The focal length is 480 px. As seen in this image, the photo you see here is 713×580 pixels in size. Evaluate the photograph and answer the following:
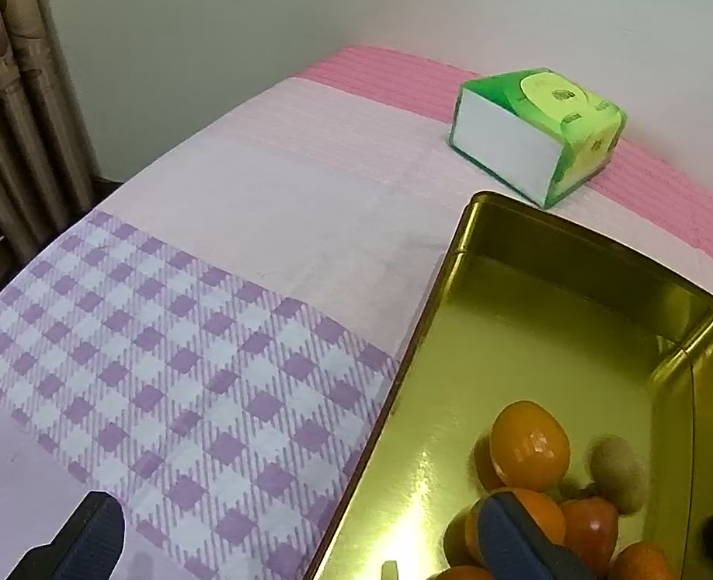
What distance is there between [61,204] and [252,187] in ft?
2.912

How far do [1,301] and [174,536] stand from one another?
0.621 feet

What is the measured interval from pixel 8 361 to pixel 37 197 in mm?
888

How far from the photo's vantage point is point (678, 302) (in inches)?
9.44

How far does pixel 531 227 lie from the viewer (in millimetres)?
256

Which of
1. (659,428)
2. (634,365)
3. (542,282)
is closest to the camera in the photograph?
(659,428)

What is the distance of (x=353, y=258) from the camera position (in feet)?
0.907

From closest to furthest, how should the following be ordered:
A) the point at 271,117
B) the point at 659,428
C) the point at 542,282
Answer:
1. the point at 659,428
2. the point at 542,282
3. the point at 271,117

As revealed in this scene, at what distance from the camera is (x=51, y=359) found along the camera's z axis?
216 millimetres

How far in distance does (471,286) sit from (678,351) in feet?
0.481

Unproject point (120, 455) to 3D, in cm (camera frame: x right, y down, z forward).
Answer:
(-10.5, 7.2, 18.6)

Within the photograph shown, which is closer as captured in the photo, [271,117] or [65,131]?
[271,117]

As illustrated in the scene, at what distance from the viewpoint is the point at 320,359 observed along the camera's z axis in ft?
0.745

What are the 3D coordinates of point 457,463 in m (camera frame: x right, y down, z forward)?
(0.046, 0.075, 0.198)

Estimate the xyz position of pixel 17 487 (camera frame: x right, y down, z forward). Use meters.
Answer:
(-0.157, 0.088, 0.167)

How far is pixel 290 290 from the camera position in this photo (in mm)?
256

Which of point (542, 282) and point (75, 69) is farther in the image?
point (75, 69)

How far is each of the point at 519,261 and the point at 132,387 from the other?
0.739ft

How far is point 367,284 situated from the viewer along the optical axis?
10.38 inches

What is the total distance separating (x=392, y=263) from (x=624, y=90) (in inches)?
14.28

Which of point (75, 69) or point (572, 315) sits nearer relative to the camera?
point (572, 315)

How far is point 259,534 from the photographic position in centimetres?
17.0

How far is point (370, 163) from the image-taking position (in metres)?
0.347
